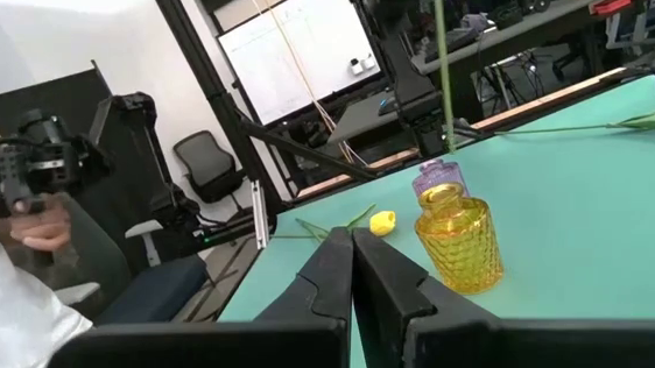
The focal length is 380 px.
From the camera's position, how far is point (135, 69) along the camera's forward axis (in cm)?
330.7

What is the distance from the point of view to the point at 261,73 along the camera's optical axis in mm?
4041

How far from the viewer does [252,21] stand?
3804 mm

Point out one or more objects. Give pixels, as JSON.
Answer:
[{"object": "person", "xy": [46, 227]}]

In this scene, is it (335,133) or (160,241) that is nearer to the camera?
(335,133)

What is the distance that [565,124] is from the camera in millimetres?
638

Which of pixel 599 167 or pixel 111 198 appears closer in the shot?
pixel 599 167

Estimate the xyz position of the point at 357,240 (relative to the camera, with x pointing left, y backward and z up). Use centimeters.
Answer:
(-0.7, -9.5, -1.4)

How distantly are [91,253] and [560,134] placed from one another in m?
2.219

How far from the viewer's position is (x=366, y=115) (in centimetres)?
131.5

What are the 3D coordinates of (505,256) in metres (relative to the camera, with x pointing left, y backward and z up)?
(-0.189, -0.405, -0.077)

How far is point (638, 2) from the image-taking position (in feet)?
6.822

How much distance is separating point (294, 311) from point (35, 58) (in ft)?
11.396

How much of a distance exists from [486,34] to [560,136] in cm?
64.8

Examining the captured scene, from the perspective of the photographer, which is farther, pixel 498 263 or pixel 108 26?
pixel 108 26

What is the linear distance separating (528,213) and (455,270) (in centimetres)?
15.2

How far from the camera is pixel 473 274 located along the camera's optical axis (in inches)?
14.52

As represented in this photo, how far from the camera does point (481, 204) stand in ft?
1.228
